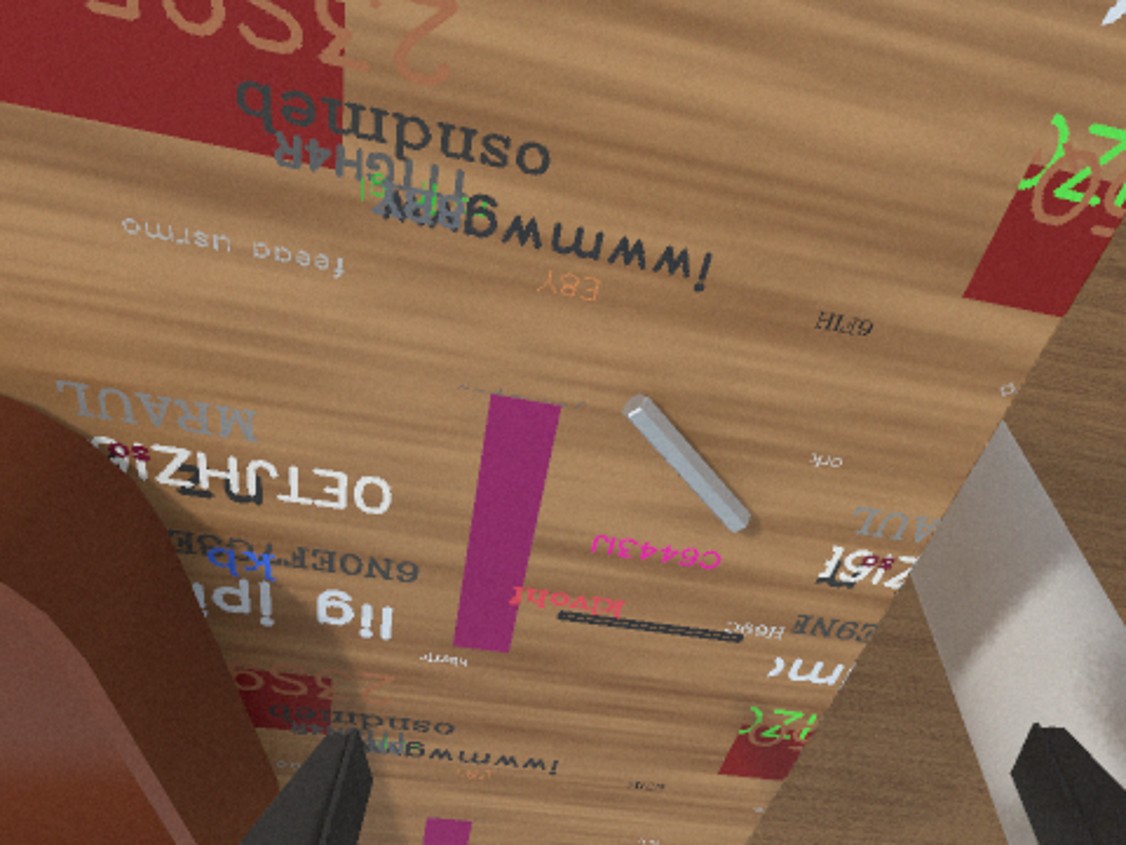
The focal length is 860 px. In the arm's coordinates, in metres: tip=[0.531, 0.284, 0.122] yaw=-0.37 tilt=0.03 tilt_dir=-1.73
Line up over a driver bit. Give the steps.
Driver bit: at (686, 461)
Spot straight below the gripper: (668, 405)
Offset right in the picture ~ 0.004 m
Offset up in the picture ~ -0.010 m
Picture right, in the arm's axes = (cos(yaw), sin(yaw)) = (cos(-0.37), sin(-0.37)) = (0.932, -0.362)
Picture up, in the arm's axes = (-sin(yaw), cos(yaw)) = (0.362, 0.932)
Move = offset right * picture right + offset up * picture up = 0.004 * (0.932, -0.362) + (-0.010) * (0.362, 0.932) = (0.000, -0.011) m
Goal = tip + move = (0.531, 0.284) + (0.000, -0.011) = (0.531, 0.273) m
Distance to move = sqrt(0.000**2 + (-0.011)**2) = 0.011 m
Lined up already (within 0.02 m)? 0.011 < 0.02, so yes
